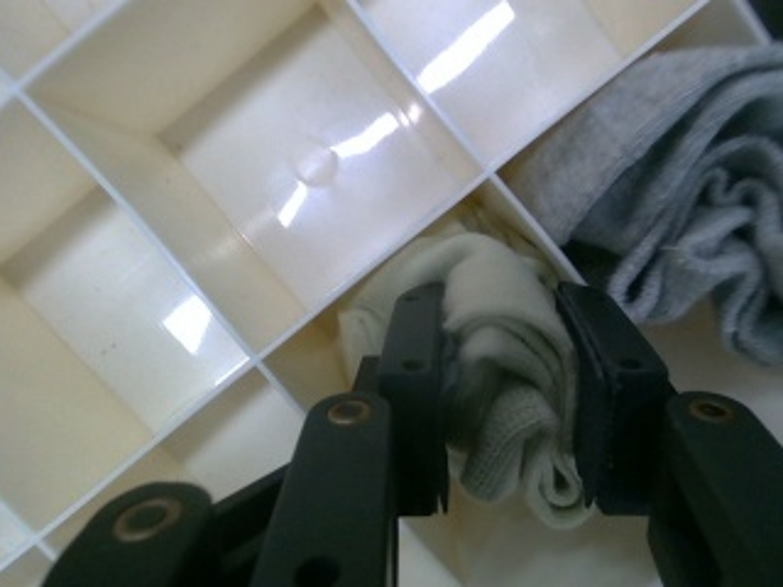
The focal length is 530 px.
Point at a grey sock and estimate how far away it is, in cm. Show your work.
Pixel: (723, 179)
Edges: (684, 312), (773, 45)
Size in pixels = sqrt((773 - 684)^2 + (312 - 45)^2) = 281 px
Physical size: about 4.4 cm
Distance = focal length * physical size / size in pixels = 530 * 4.4 / 281 = 8.3 cm
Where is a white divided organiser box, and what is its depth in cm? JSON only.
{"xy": [199, 152], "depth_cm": 13.9}
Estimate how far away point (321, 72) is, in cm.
13.9
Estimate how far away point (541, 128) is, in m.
0.10
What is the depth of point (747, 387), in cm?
10.2
